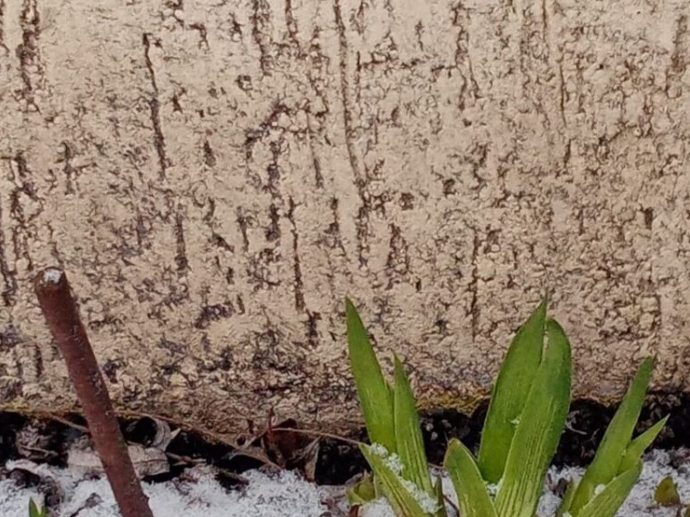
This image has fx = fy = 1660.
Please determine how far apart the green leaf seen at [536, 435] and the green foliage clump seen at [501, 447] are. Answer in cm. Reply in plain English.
Straight-line distance, the green leaf seen at [536, 435] to the green foliage clump seen at [501, 447]: 3.5 centimetres.
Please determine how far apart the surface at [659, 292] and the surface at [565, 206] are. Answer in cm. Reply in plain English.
Straight-line distance, the surface at [659, 292] to the surface at [565, 206]: 8.0 centimetres.
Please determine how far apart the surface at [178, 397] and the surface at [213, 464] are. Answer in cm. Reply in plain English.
Straight-line distance, the surface at [178, 397] to the surface at [213, 464]: 4.7 centimetres.
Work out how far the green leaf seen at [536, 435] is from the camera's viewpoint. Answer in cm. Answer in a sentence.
The distance between the lens and the green leaf seen at [536, 435] is 85.1 centimetres.
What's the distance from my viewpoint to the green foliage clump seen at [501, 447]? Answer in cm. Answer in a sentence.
The depth of the green foliage clump seen at [501, 447] is 88.1 centimetres.
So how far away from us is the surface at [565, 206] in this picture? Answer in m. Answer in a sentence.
The surface at [565, 206] lies at roughly 0.917 metres from the camera.
